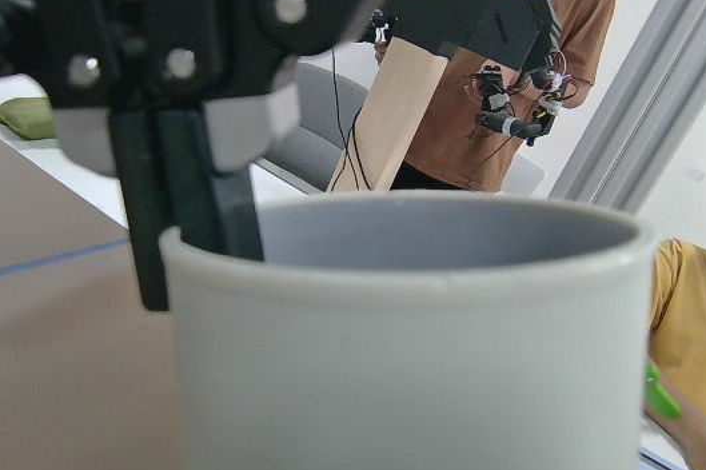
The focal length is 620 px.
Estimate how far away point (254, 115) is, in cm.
10.2
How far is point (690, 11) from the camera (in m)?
0.418
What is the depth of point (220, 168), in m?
0.105
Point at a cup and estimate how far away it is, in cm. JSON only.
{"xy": [427, 358], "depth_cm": 7.2}
